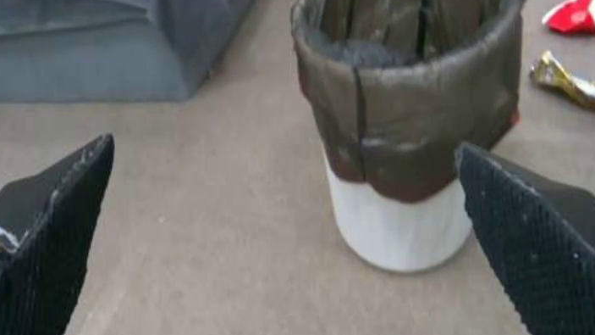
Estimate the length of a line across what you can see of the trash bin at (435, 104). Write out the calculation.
True size: about 22.1 cm
Edges: (314, 115), (518, 97)
Size in pixels = sqrt((518 - 314)^2 + (115 - 97)^2) = 205 px
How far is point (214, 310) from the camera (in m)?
0.598
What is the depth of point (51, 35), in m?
1.064
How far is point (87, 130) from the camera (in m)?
1.047
